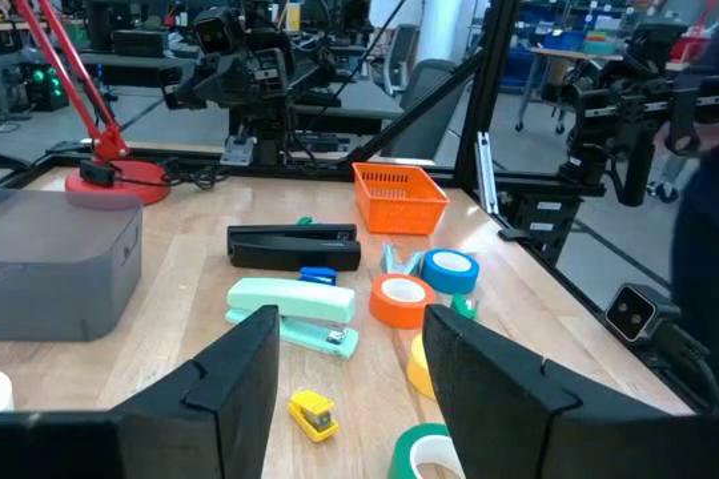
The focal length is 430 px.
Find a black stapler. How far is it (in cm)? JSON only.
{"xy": [266, 246], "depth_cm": 47.8}
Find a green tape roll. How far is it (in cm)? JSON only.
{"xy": [426, 445], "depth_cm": 27.8}
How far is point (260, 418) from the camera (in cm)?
8.4
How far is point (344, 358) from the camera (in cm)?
36.8
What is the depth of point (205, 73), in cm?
56.0
